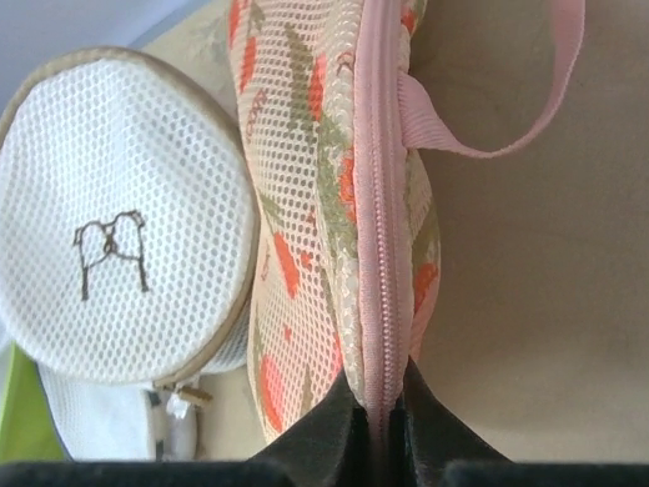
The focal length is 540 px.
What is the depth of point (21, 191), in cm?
25.4
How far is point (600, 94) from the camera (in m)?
0.196
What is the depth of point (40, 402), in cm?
44.2
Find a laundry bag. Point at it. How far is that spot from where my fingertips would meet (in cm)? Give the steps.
Where the fingertips would meet: at (380, 364), depth ≈ 15.0 cm
Laundry bag: at (120, 211), depth ≈ 24.2 cm
Ahead = object depth - fingertip depth = 24.2 - 15.0 = 9.2 cm
Right of the fingertips ≈ -11.8 cm
Down from the fingertips ≈ -5.9 cm
Straight-line distance = √(ahead² + right² + down²) = √(9.2² + (-11.8)² + (-5.9)²) = 16.1 cm
